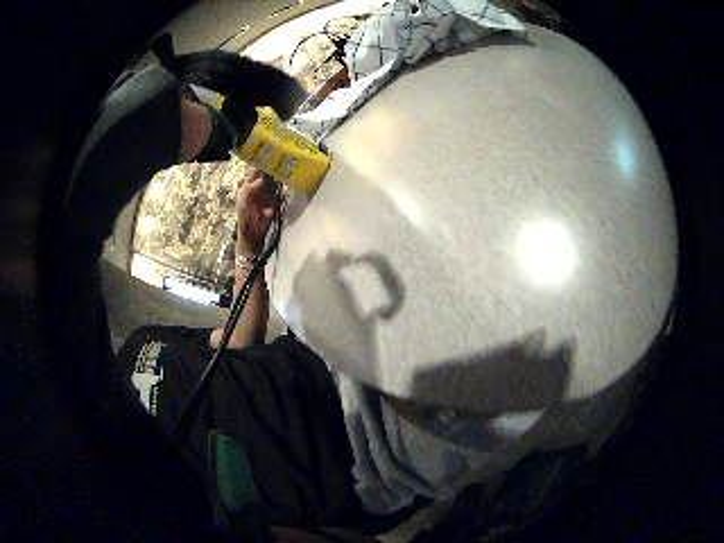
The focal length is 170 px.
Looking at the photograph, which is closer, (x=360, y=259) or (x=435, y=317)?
(x=435, y=317)

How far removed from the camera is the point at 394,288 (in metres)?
0.064

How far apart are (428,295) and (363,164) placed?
106 millimetres

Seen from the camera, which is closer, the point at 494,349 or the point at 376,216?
the point at 494,349

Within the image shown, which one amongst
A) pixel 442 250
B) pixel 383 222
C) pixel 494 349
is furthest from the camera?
pixel 383 222

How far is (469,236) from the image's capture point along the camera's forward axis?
0.167 ft

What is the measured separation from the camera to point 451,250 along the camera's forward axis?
54 mm

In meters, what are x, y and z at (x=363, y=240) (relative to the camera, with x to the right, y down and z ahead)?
(-0.002, -0.011, 0.087)

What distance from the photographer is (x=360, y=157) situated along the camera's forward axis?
0.397ft

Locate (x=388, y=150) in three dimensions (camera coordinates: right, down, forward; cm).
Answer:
(1.4, -7.4, 10.0)

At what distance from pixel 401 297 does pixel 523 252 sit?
1.66 inches

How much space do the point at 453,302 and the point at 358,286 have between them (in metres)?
0.043

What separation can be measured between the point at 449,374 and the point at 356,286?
0.171 feet

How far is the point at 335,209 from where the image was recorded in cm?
11.8

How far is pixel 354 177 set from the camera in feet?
0.384

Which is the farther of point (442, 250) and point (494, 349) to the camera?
point (442, 250)

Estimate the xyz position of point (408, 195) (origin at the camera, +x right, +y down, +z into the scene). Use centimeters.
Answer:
(1.9, -3.1, 7.6)

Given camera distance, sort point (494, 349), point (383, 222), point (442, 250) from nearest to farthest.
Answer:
point (494, 349) < point (442, 250) < point (383, 222)

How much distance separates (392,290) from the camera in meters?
0.064

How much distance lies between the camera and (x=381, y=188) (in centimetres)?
9.2

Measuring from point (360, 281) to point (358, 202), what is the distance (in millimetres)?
52

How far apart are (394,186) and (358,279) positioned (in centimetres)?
5.1

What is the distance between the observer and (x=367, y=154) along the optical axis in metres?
0.115
